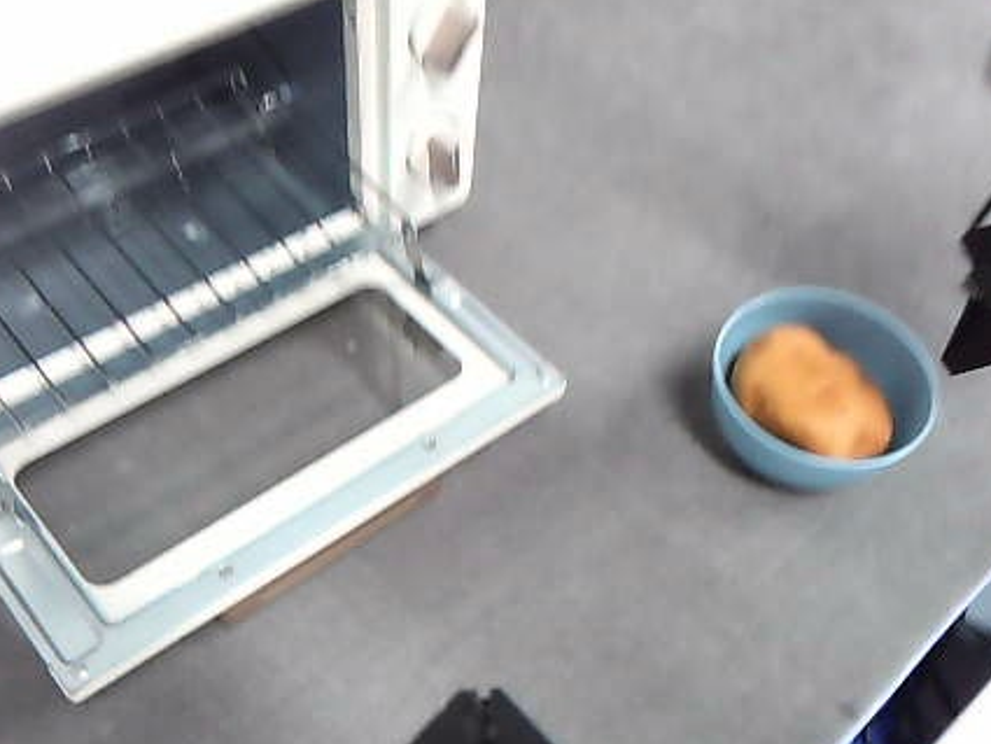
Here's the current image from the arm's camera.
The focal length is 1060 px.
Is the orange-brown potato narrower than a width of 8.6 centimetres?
Yes

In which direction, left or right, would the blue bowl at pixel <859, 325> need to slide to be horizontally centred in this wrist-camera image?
Left

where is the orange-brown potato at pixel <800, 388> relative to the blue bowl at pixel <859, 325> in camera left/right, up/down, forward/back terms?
4.4 centimetres left, 4.0 centimetres down and 3.8 centimetres back

